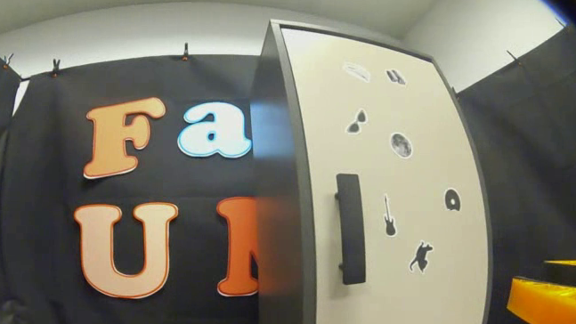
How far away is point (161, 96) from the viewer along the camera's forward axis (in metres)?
0.897

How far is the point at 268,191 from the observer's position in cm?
53.9

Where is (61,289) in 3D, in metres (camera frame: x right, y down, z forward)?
(-0.638, 0.392, 0.543)

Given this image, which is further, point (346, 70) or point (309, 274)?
point (346, 70)

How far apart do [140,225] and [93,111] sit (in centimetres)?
48.9

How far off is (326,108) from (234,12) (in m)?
1.209

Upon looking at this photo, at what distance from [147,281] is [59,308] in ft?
1.038

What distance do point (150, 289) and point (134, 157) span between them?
0.449 metres

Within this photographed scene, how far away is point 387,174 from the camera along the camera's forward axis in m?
0.396

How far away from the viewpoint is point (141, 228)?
2.258ft

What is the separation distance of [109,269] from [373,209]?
0.694 m

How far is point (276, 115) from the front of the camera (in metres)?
0.481

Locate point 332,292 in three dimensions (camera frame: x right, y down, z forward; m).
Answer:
(0.062, 0.173, 0.310)

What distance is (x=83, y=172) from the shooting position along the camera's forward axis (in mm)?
704

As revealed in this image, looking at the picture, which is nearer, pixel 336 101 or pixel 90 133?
pixel 336 101

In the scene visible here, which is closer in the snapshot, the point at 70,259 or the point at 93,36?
the point at 70,259

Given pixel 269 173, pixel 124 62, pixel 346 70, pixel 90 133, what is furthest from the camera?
pixel 124 62

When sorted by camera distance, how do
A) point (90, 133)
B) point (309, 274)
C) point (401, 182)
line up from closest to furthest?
point (309, 274), point (401, 182), point (90, 133)

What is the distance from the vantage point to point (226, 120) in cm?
91.6

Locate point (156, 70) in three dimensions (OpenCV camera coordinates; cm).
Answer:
(-45.5, -41.1, 93.9)

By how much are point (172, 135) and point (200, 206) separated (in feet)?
0.931

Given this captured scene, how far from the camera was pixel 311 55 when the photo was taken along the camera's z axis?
1.514ft

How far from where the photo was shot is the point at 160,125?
2.792 feet
